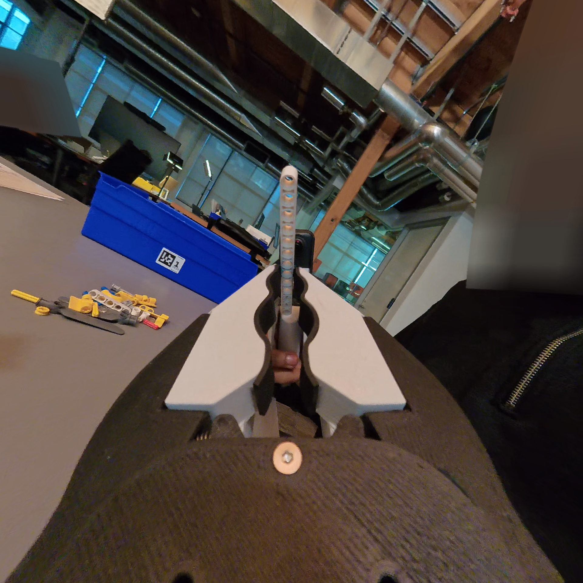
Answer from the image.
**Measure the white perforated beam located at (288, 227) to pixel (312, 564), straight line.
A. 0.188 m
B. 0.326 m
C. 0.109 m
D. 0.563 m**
C

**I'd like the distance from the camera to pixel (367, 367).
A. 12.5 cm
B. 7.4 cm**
B

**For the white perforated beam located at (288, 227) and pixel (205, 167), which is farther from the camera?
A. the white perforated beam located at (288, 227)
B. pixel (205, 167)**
B

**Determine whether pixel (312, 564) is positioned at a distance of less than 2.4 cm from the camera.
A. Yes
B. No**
B

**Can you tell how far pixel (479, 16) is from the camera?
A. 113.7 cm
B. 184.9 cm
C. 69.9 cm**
B

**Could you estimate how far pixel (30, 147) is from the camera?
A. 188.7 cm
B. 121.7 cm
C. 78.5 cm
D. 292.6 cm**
A

